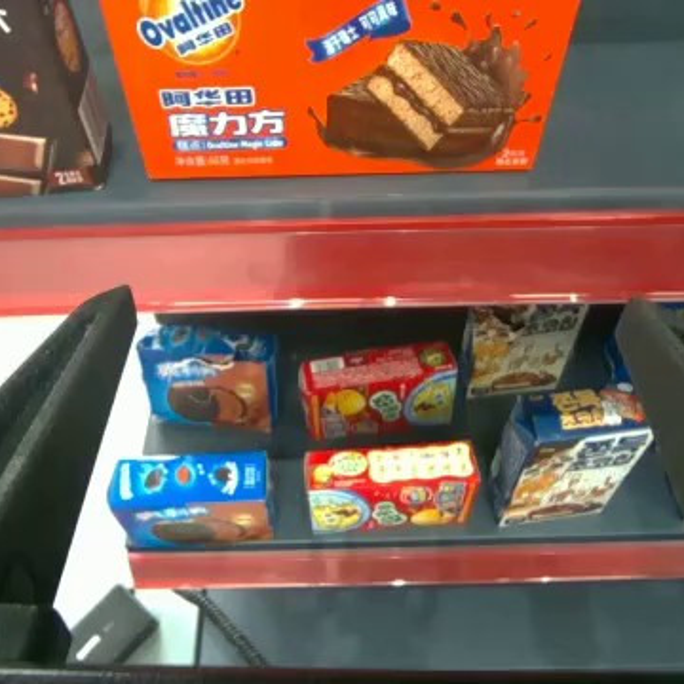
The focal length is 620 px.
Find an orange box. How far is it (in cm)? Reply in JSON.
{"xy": [327, 86], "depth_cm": 20.6}
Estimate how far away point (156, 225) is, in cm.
23.7
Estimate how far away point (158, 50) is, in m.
0.193
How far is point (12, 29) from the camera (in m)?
0.185
